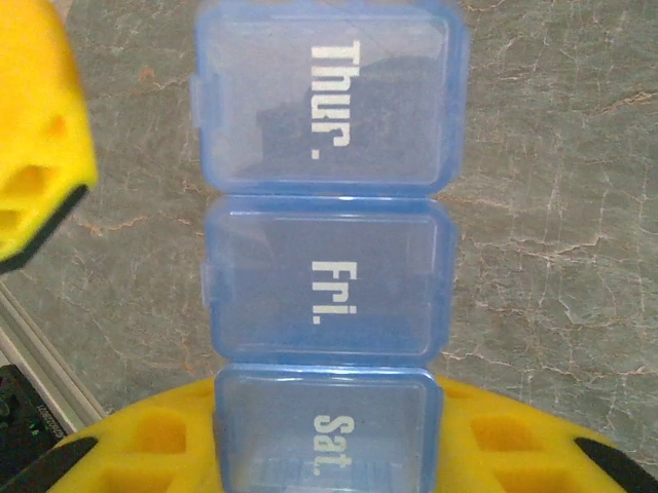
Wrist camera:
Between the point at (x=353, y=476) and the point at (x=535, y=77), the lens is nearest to the point at (x=353, y=476).
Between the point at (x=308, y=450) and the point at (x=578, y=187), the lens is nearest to the point at (x=308, y=450).
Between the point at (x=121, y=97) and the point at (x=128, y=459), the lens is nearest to the point at (x=128, y=459).
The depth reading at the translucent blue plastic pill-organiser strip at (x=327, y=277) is 6.4 centimetres.
